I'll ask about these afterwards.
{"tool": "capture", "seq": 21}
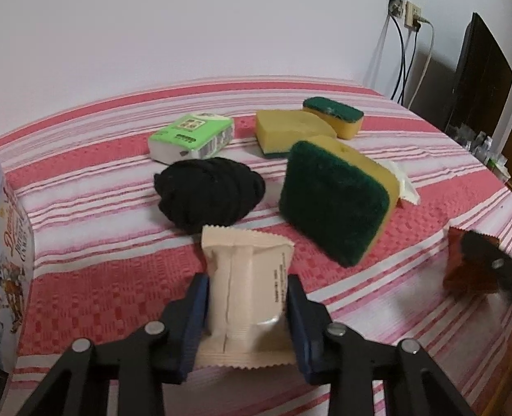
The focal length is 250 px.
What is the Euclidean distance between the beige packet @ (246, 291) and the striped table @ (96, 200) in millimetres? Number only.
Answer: 157
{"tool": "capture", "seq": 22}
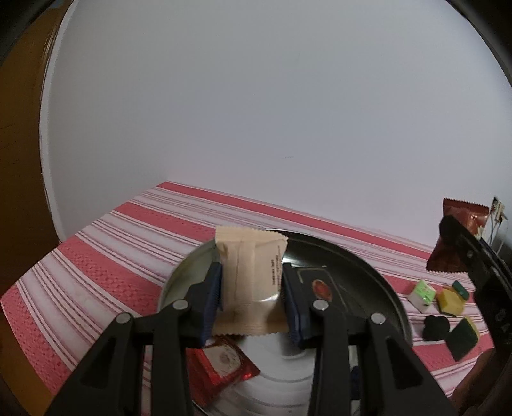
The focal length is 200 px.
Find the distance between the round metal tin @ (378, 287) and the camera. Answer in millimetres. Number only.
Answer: 216
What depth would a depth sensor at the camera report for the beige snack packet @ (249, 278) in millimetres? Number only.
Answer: 105
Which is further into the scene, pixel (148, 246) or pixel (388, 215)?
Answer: pixel (388, 215)
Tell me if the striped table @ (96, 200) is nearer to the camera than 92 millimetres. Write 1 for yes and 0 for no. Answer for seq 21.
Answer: 0
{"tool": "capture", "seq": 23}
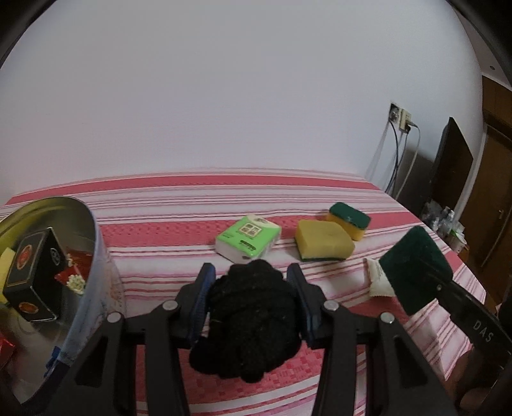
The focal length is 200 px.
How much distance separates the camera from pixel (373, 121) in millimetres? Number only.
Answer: 543
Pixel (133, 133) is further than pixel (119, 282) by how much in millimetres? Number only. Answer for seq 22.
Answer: 312
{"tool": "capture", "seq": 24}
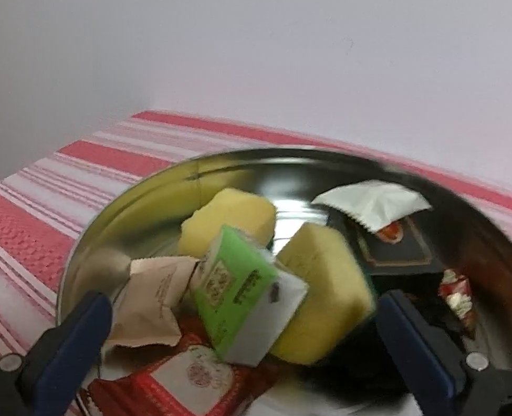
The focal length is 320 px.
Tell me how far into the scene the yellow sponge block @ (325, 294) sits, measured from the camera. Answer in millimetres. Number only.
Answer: 140
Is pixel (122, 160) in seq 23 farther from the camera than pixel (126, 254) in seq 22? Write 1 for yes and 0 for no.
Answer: 1
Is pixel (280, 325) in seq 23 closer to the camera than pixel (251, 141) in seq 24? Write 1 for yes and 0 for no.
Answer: 1
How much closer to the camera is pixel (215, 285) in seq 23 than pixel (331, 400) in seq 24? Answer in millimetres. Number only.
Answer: 47
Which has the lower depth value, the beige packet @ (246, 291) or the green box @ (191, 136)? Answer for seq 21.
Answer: beige packet
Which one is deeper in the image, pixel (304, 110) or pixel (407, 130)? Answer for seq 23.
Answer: pixel (407, 130)
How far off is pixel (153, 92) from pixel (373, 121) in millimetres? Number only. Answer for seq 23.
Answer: 693
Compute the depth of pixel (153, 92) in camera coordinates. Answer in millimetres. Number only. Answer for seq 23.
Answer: 331
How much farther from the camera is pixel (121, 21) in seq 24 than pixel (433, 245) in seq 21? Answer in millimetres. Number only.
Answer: 381
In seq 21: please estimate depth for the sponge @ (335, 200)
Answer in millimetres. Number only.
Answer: 138
